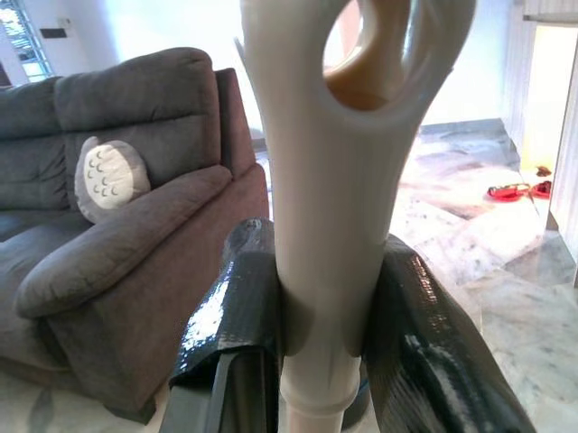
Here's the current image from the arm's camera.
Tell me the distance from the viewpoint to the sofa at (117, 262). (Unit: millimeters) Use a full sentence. The depth of the sofa at (117, 262) is 794 millimeters.
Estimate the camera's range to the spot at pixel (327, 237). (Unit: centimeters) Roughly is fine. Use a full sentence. Seen from the camera, the spot at pixel (327, 237) lies at a depth of 6 centimeters.
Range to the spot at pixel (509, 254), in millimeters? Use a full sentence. Relative to the camera, the spot at pixel (509, 254) sits at a depth of 1259 millimeters.
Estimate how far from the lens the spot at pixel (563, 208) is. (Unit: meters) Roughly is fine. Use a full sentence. The spot at pixel (563, 208) has a depth from the camera of 1.20 meters.
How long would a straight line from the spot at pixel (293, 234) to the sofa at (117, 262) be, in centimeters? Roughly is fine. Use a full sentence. The vector from the spot at pixel (293, 234) to the sofa at (117, 262) has a length of 83 centimeters.
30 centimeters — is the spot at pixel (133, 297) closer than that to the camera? Nope
